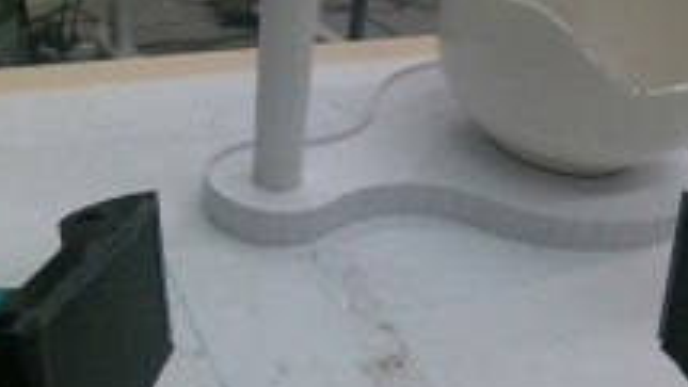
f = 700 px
point column 241, row 276 farther than point column 177, row 375 by (m) = 0.042
more distant of point column 27, row 183 / point column 40, row 97 = point column 40, row 97
point column 468, row 228 z distance from camera (m) = 0.296
point column 379, row 180 camera distance (m) = 0.293
camera depth of point column 462, row 39 (m) = 0.297
